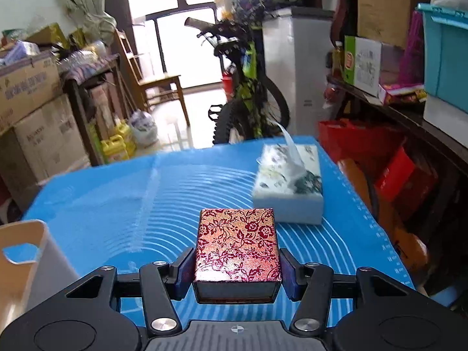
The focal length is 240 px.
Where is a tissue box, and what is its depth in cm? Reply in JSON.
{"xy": [288, 184], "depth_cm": 29.7}
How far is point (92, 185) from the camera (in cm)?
46.0
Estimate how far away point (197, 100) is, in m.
2.473
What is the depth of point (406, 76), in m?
0.594
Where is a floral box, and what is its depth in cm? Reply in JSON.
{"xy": [236, 246], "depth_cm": 13.1}
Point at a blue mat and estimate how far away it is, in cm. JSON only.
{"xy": [108, 204], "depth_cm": 40.0}
